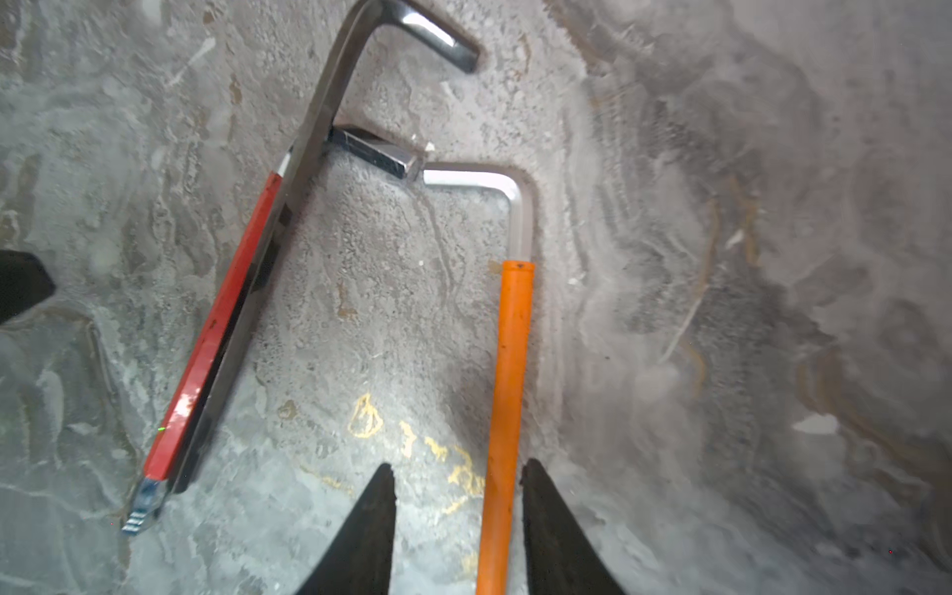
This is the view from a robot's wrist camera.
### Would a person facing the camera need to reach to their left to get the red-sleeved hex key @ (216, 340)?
no

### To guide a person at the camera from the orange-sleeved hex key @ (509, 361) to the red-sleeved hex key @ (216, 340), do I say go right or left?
left

